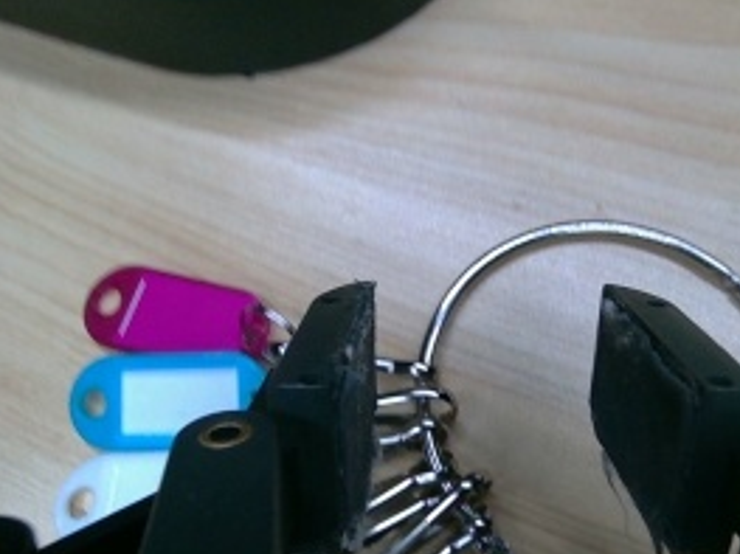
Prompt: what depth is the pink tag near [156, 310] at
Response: 5.6 inches.

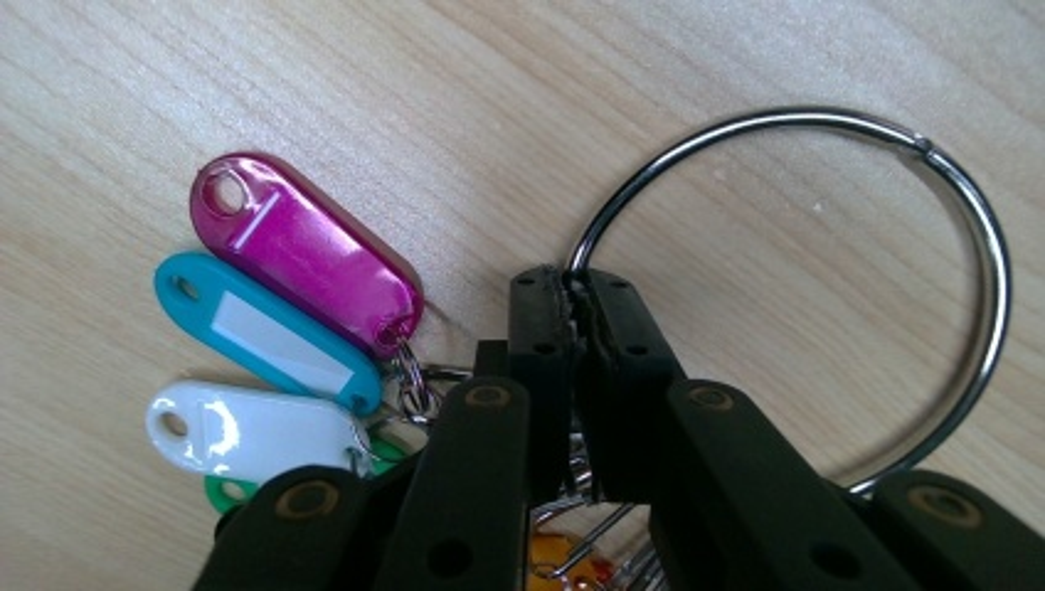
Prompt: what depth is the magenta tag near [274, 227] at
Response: 3.8 inches.

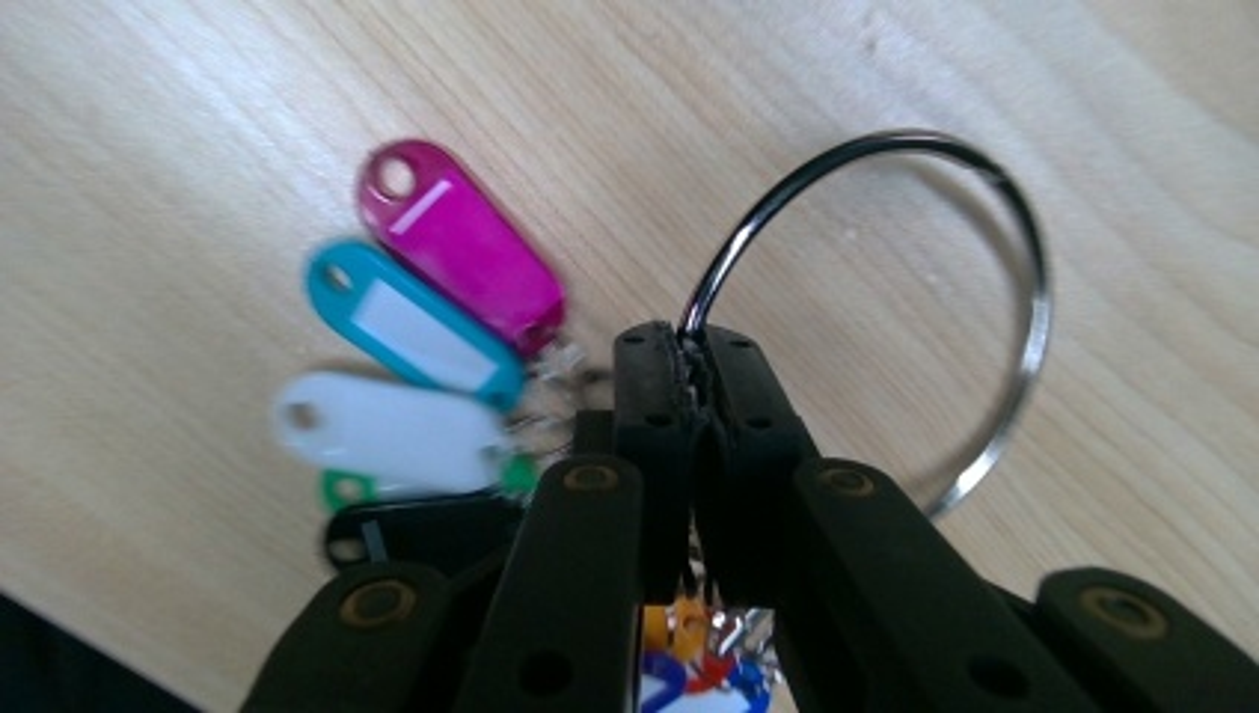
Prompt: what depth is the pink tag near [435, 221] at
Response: 4.7 inches.

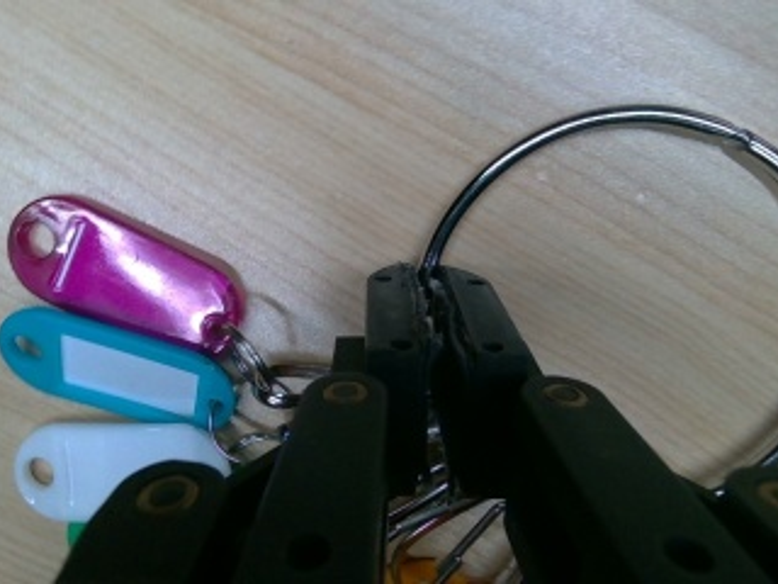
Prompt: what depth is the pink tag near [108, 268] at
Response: 4.0 inches.

